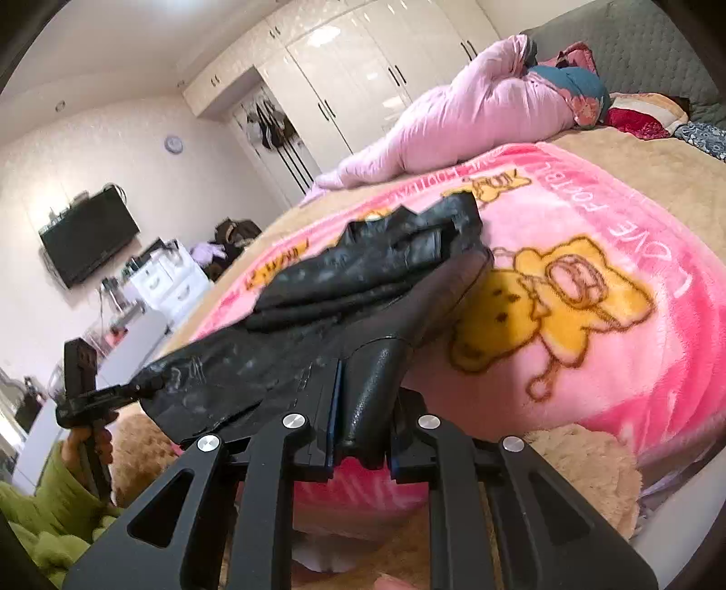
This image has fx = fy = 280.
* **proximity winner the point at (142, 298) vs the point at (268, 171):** The point at (142, 298)
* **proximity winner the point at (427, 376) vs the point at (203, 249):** The point at (427, 376)
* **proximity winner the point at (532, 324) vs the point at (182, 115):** The point at (532, 324)
